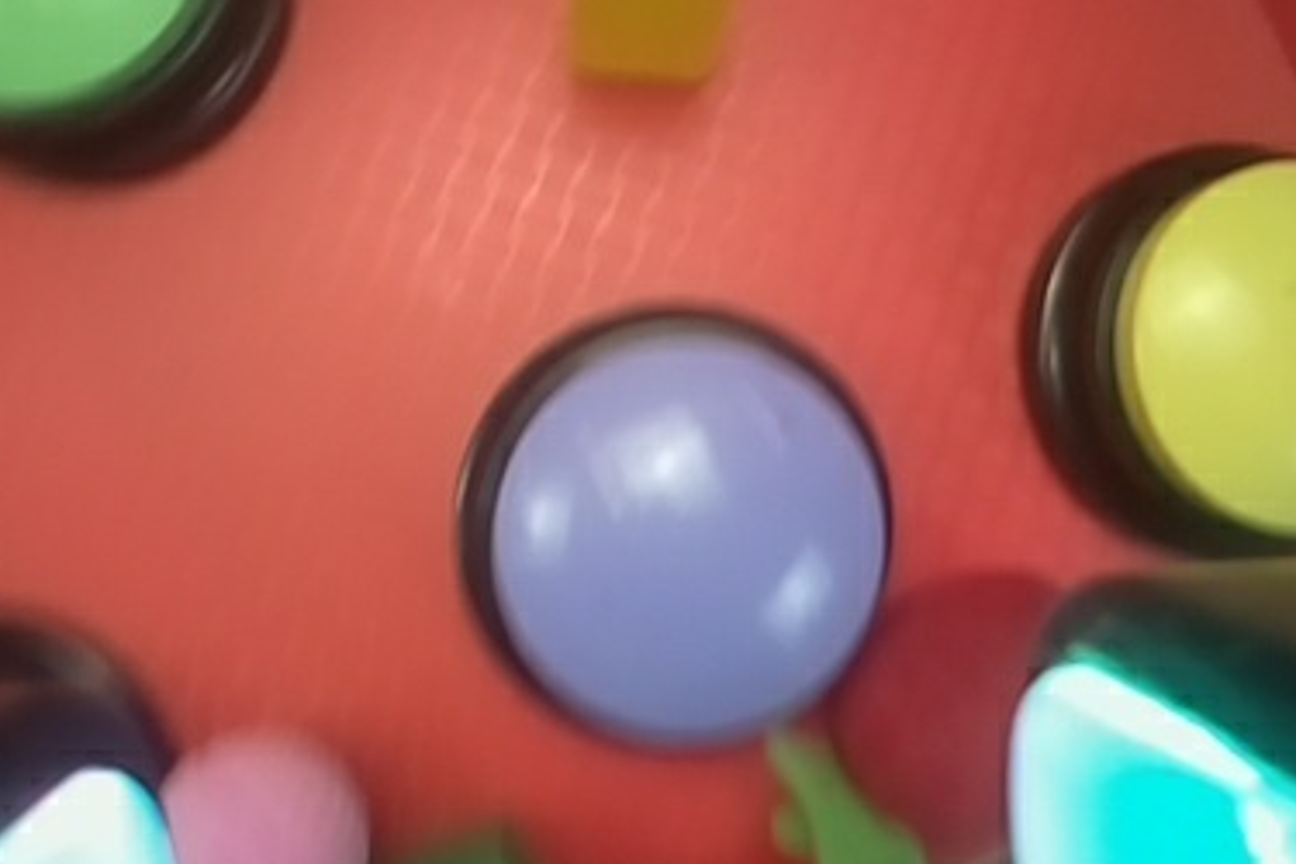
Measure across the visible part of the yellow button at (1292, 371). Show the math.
Physical size: about 7.1 cm
Opposite edges: (1292, 160), (1292, 537)
Apparent size = 537 - 160 = 377 px
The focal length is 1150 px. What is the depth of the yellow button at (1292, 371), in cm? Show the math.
Distance = focal length * physical size / apparent size = 1150 * 7.1 / 377 = 21.7 cm
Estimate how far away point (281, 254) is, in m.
0.239
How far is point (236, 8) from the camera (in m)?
0.227
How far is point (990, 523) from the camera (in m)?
0.236
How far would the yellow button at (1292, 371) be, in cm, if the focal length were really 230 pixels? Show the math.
Distance = focal length * physical size / apparent size = 230 * 7.1 / 377 = 4.3 cm
